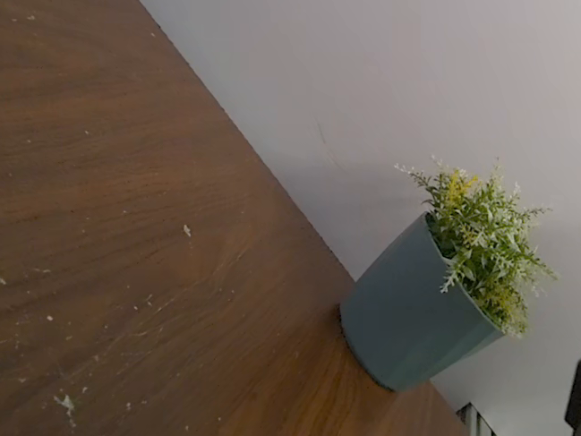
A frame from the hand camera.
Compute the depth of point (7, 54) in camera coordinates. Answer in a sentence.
Looking through the camera, point (7, 54) is about 447 mm away.

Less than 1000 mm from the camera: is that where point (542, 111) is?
yes

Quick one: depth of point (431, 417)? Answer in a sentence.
Relative to the camera, point (431, 417) sits at a depth of 597 mm.

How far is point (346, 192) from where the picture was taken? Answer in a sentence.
As far as I can tell, point (346, 192) is 696 mm from the camera.

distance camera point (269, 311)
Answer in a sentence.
The camera is separated from point (269, 311) by 492 mm.

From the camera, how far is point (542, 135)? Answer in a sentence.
The picture puts point (542, 135) at a depth of 613 mm.

